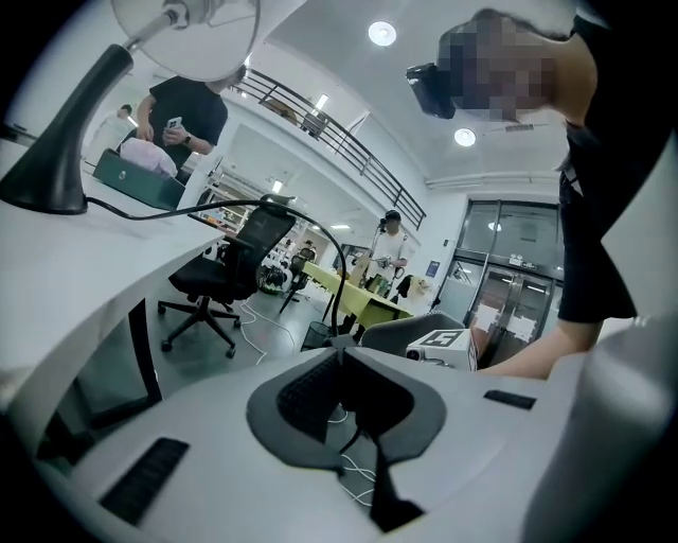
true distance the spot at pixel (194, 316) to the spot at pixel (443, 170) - 6.8 m
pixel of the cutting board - no cutting board in this image
